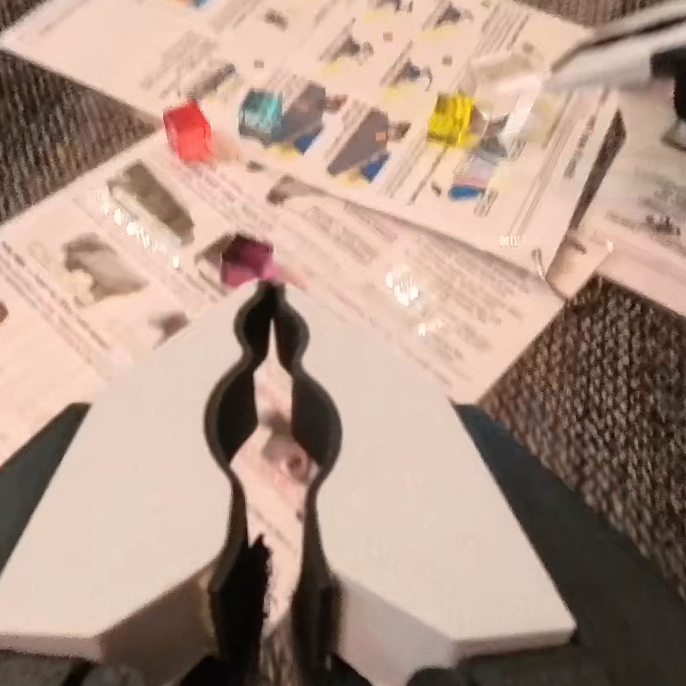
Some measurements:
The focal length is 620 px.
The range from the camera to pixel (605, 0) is 22.7 inches.
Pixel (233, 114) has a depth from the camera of 17.6 inches.
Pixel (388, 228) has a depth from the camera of 16.2 inches.
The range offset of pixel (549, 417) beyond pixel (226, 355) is 10.0 inches.
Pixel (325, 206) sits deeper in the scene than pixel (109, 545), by 13.5 inches.
